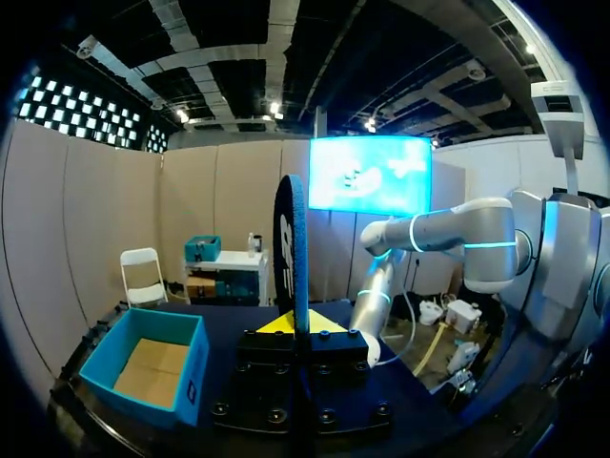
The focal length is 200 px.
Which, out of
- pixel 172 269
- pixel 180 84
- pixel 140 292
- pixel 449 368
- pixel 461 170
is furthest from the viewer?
pixel 180 84

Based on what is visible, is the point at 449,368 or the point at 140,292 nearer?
the point at 449,368

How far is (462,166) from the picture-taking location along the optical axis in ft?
6.133

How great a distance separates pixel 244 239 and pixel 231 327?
1477mm

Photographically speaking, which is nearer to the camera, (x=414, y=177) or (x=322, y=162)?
(x=414, y=177)

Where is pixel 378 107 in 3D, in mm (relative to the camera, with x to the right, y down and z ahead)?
(2319, -3859, 4970)

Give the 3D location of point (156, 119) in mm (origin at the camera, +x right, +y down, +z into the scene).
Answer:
(-5192, -4051, 4889)

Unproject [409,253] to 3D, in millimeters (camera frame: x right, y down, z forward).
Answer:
(1313, 241, 2240)

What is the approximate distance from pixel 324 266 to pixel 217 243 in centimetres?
111.5

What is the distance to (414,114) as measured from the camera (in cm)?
495.6

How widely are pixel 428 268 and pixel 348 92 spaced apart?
5.020m

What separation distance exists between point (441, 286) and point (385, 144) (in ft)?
7.167

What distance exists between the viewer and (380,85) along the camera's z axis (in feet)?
13.068

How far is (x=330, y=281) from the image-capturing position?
2175 millimetres

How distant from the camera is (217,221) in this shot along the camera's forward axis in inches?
83.11

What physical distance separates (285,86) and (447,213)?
19.229 ft

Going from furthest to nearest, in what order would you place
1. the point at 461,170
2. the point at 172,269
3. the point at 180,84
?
the point at 180,84 > the point at 172,269 > the point at 461,170

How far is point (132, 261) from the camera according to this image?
4.628 ft

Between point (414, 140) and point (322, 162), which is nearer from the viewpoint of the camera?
point (414, 140)

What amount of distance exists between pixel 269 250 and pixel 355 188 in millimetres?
1086

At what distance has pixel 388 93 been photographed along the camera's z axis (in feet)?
13.944

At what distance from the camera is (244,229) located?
2.105 m

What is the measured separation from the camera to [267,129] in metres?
6.664
